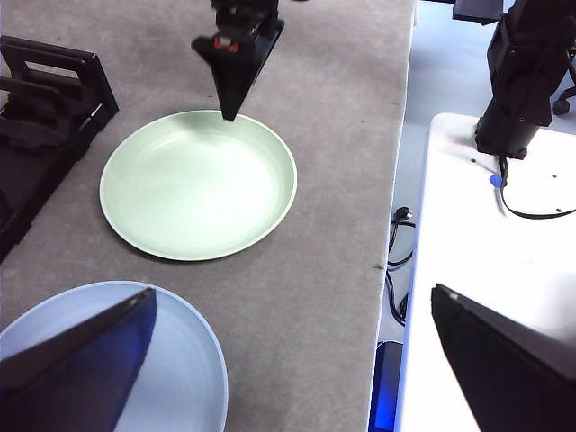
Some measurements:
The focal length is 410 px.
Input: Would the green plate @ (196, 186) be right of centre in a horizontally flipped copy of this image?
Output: Yes.
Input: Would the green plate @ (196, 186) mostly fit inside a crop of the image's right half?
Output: No.
